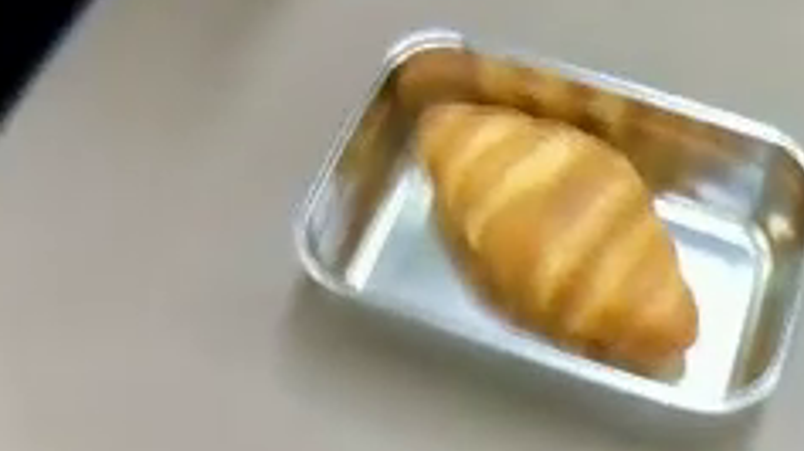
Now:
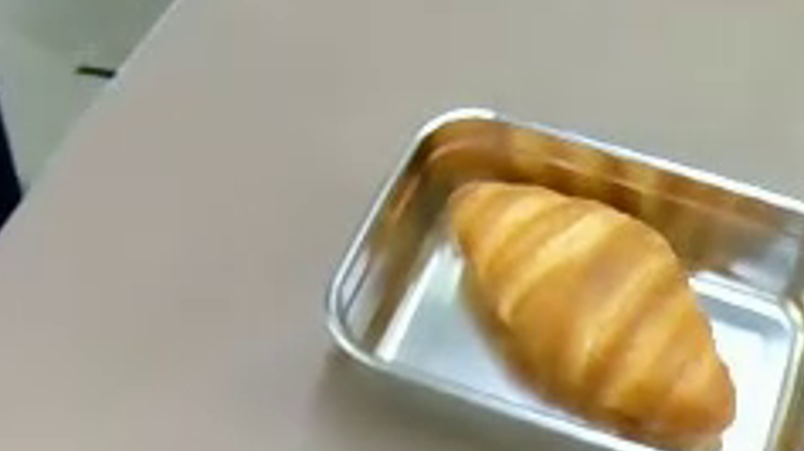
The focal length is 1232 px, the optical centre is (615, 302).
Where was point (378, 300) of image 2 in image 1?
[348, 225]
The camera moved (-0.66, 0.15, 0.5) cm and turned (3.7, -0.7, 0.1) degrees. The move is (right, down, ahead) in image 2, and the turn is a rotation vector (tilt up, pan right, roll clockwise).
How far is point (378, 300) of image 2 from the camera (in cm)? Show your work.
Same point in image 1: (348, 225)
Lens distortion: small
Without the rotation = (348, 225) rotated by (-3.7, 0.7, -0.1) degrees = (364, 305)
Parallax in x = 364 - 378 = -14 px
Pixels from centre = 364 - 615 = -251 px
Depth = (focal length * move right - pixels from centre * move ahead) / parallax = (1232 * (-0.66) - (-251) * 0.5) / (-14) = (-813.12 - (-125.5)) / (-14) = -687.62 / (-14) = 49.1 cm
